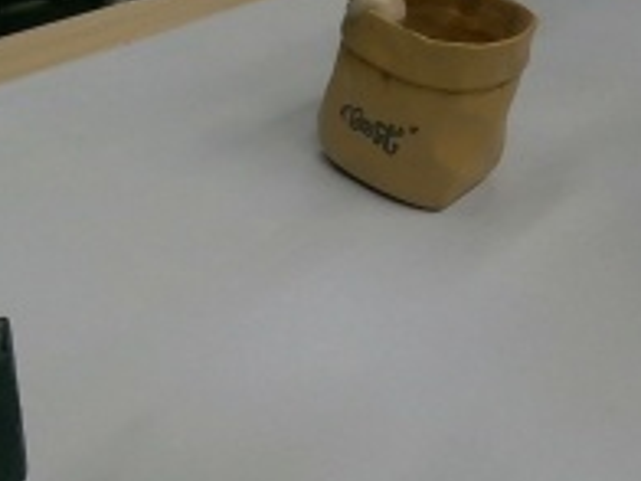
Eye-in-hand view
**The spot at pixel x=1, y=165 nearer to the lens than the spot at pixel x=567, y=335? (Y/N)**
N

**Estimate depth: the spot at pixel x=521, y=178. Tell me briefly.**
In camera coordinates, the spot at pixel x=521, y=178 has a depth of 13.9 inches.

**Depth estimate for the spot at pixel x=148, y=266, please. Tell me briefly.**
Seen from the camera, the spot at pixel x=148, y=266 lies at a depth of 10.9 inches.

